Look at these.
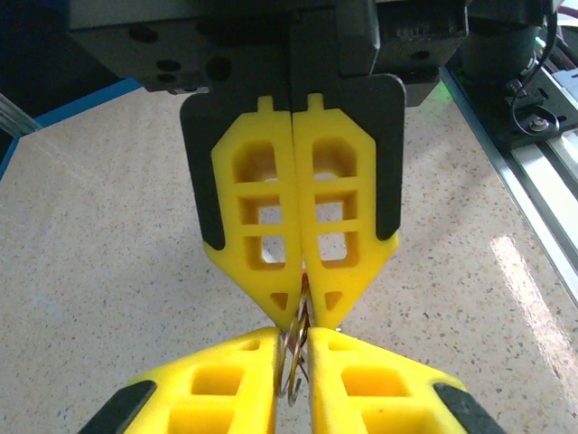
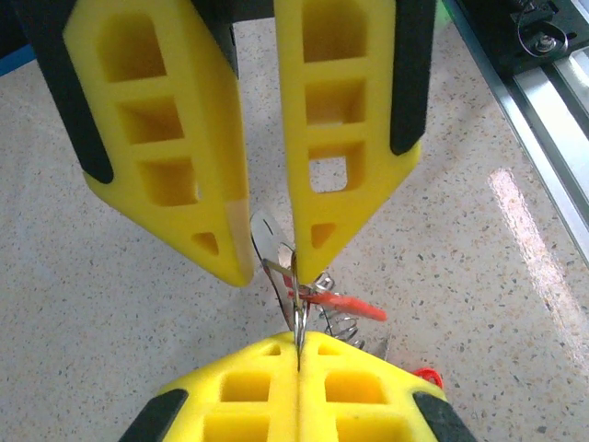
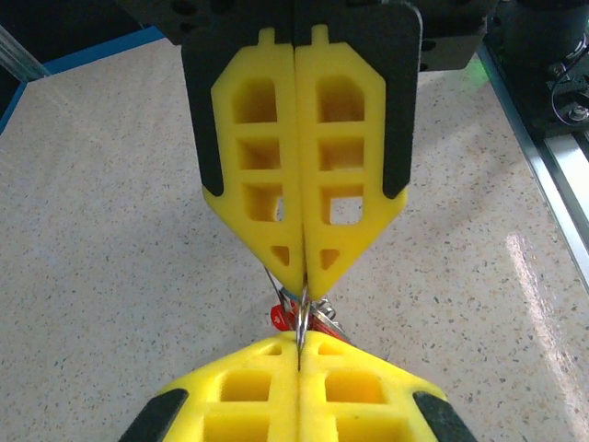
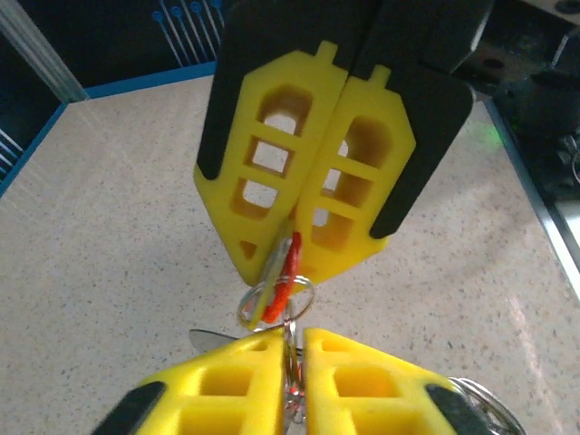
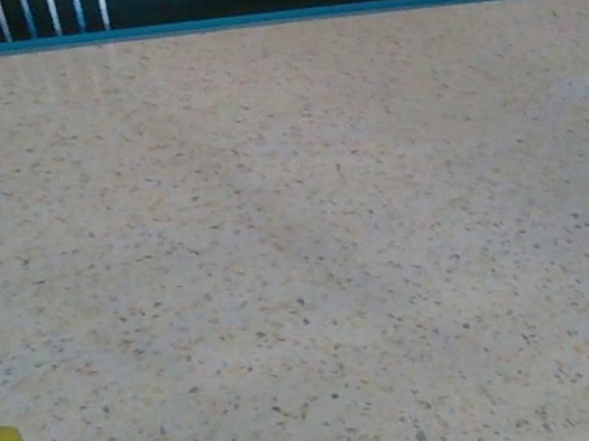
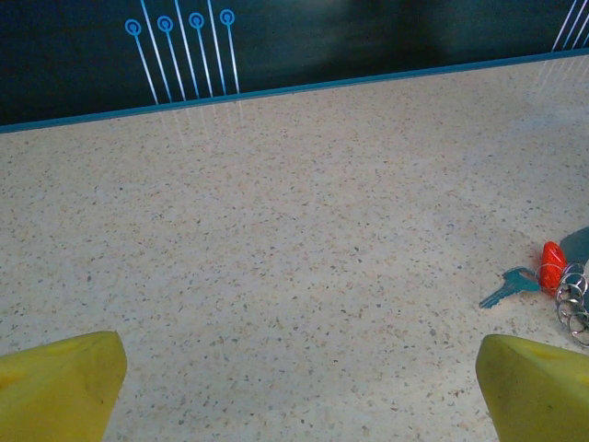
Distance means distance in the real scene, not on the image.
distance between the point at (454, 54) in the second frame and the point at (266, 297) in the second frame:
274 millimeters
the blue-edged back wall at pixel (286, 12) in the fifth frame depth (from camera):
520 millimeters
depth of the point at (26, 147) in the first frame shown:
638 millimeters
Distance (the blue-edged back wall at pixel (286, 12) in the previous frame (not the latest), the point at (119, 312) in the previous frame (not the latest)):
331 millimeters
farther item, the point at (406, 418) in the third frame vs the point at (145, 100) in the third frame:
The point at (145, 100) in the third frame
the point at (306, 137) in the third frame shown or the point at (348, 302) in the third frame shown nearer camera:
The point at (306, 137) in the third frame shown
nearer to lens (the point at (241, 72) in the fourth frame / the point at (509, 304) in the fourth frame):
The point at (241, 72) in the fourth frame
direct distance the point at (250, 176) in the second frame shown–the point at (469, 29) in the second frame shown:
244 millimeters
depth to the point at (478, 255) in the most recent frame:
282 millimeters
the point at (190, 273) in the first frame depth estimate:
367 millimeters
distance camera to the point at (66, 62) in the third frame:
658 millimeters
